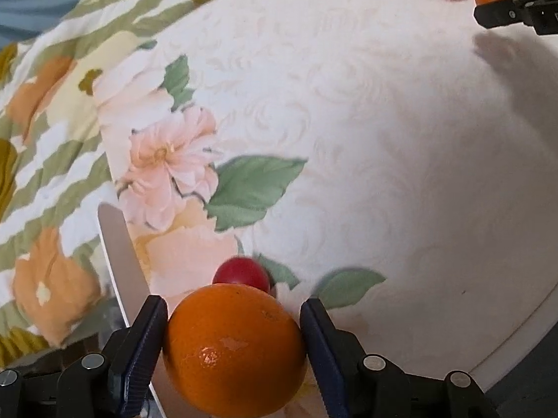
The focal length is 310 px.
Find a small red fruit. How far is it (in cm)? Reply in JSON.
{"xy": [238, 269], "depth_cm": 15.8}
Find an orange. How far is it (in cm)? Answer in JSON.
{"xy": [232, 350], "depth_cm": 8.8}
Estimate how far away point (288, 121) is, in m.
0.198
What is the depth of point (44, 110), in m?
0.605
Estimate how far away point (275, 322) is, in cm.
9.9
